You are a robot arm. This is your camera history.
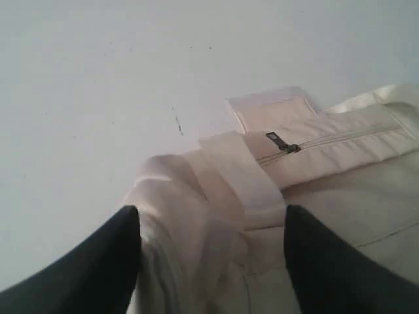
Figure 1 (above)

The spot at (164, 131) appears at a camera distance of 39.1 centimeters.
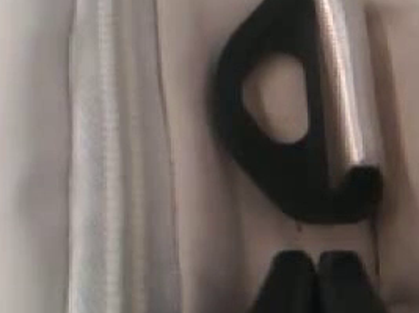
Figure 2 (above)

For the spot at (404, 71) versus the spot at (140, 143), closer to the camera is the spot at (140, 143).
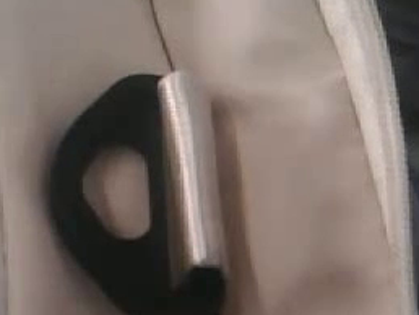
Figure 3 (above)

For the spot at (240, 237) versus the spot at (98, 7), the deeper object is the spot at (98, 7).
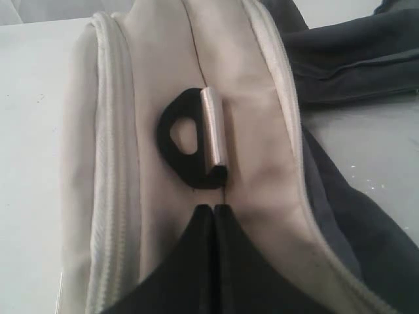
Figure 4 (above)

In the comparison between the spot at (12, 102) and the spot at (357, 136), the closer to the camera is the spot at (357, 136).
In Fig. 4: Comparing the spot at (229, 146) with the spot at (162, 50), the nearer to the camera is the spot at (229, 146).
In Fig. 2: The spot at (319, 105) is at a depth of 15.2 centimeters.
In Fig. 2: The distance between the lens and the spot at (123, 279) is 11.5 centimeters.
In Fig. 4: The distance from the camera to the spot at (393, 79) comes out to 27.9 centimeters.
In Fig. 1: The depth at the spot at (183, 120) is 40.4 centimeters.
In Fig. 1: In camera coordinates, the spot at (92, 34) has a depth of 46.3 centimeters.
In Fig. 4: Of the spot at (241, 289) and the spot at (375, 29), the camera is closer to the spot at (241, 289).
